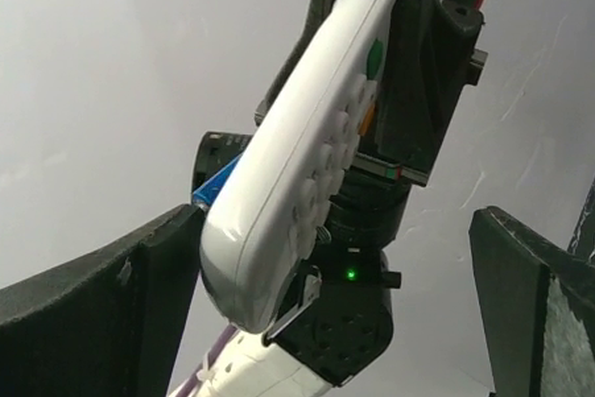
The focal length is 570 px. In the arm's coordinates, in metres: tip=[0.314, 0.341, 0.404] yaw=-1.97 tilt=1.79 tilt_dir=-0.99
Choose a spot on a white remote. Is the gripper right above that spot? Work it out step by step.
White remote: pixel (267, 213)
Going straight down, the gripper lands at: (333, 217)
Offset right in the image ≈ 0.005 m (measured parallel to the ground, though from here the point appears left of the landing spot)
Offset up in the image ≈ -0.026 m
Image right, in the arm's axes = (cos(yaw), sin(yaw)) = (cos(-1.97), sin(-1.97)) = (-0.389, -0.921)
Image up, in the arm's axes = (-sin(yaw), cos(yaw)) = (0.921, -0.389)
Move = offset right × image right + offset up × image up = 0.005 × (-0.389, -0.921) + (-0.026) × (0.921, -0.389) = (-0.026, 0.006) m
Goal = tip + move = (0.314, 0.341) + (-0.026, 0.006) = (0.288, 0.347) m
Length of the move = √((-0.026)² + 0.006²) = 0.027 m
Lined up (within 0.02 m)? 0.027 ≥ 0.02, so no
